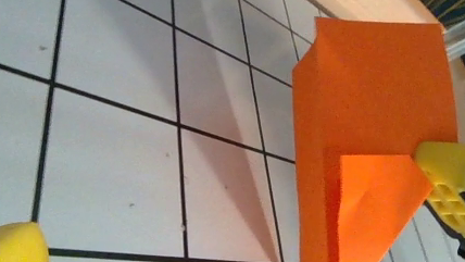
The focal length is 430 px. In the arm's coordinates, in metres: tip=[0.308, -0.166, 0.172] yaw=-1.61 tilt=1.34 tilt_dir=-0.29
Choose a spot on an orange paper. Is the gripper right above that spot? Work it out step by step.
Orange paper: pixel (373, 91)
Going straight down, the gripper lands: below the image
Error right in the image ≈ 0.143 m
Error up in the image ≈ 0.161 m
Image right, in the arm's axes = (cos(yaw), sin(yaw)) = (cos(-1.61), sin(-1.61)) = (-0.039, -0.999)
Image up, in the arm's axes = (-sin(yaw), cos(yaw)) = (0.999, -0.039)
Move = error right · image right + error up · image up = 0.143 · (-0.039, -0.999) + 0.161 · (0.999, -0.039) = (0.155, -0.149) m
New position = tip + move = (0.308, -0.166) + (0.155, -0.149) = (0.463, -0.315) m
Length of the move = √(0.155² + (-0.149)²) = 0.215 m
Lined up (within 0.02 m)? 0.215 ≥ 0.02, so no
